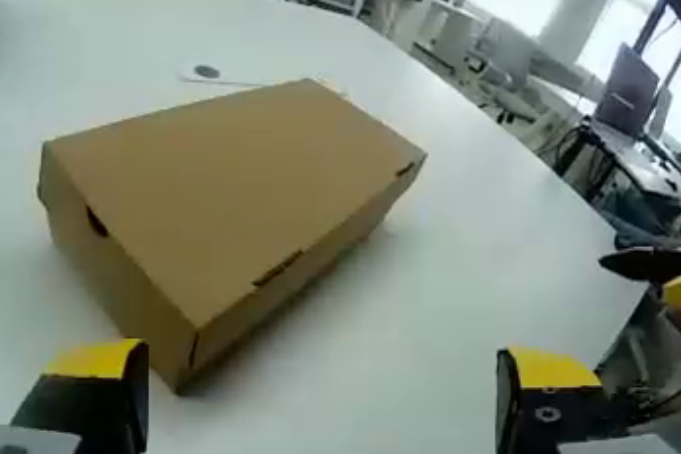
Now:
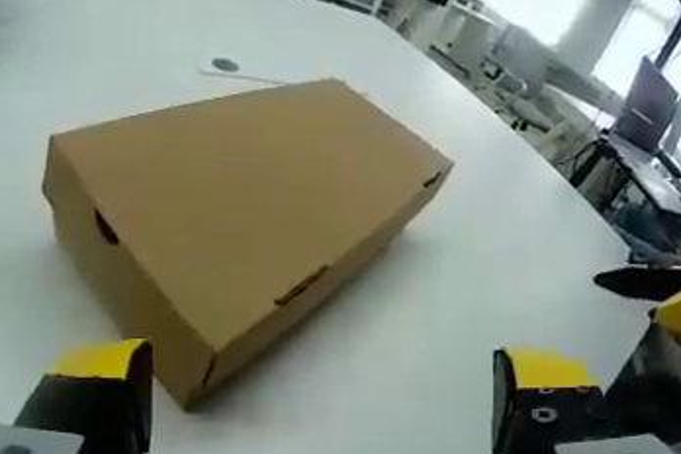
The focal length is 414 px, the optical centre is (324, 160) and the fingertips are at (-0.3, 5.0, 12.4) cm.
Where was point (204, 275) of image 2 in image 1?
[187, 258]
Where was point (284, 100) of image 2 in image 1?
[262, 101]
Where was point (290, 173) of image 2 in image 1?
[266, 166]
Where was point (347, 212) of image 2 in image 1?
[322, 201]
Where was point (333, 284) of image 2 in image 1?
[313, 269]
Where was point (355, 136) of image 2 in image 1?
[329, 131]
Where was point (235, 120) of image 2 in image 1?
[216, 122]
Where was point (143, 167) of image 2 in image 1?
[129, 165]
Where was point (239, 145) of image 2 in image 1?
[217, 143]
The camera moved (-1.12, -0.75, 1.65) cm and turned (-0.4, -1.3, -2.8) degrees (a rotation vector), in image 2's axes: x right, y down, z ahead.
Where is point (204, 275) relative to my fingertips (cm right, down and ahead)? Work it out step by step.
Same point in image 1: (187, 258)
Lens distortion: small
Corrected for the turn = (187, 258) rotated by (0.4, 1.3, 2.8) degrees = (193, 248)
Disparity in y = 248 - 275 = -27 px
Pixels from centre = 248 - 160 = 88 px
Depth = (focal length * move down - pixels from centre * move ahead) / disparity = (414 * (-0.75) - 88 * 1.65) / (-27) = (-310.5 - 145.2) / (-27) = -455.7 / (-27) = 16.9 cm
Right of the camera: about -5.2 cm
Down from the camera: about 5.0 cm
From the fingertips = (right, down, depth) - fingertips = (-5.2, 5.0, 16.9) - (-0.3, 5.0, 12.4) = (-4.9, 0.0, 4.5) cm
Between the fingers? no
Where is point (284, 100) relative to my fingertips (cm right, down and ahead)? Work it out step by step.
Same point in image 1: (262, 101)
Lens distortion: too large to triangulate
Depth: about 34.1 cm
Right of the camera = (x - centre x) * depth / focal length = (284 - 324) * 34.1 / 414 = -3.3 cm
Down from the camera = (y - centre y) * depth / focal length = (100 - 160) * 34.1 / 414 = -4.9 cm
From the fingertips = (right, down, depth) - fingertips = (-3.3, -4.9, 34.1) - (-0.3, 5.0, 12.4) = (-3.0, -9.9, 21.7) cm
Between the fingers? no
